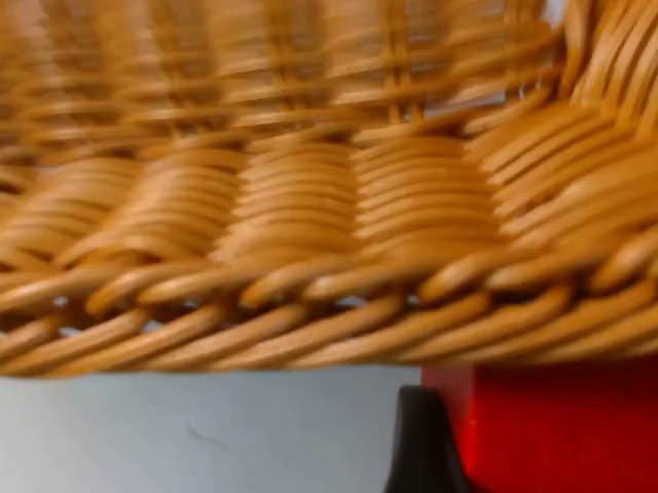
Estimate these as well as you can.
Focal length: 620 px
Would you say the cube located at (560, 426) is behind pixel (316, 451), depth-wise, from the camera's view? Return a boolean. False
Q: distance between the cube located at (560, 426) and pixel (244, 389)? Approx. 0.146m
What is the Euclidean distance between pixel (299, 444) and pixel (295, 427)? Approx. 0.006m
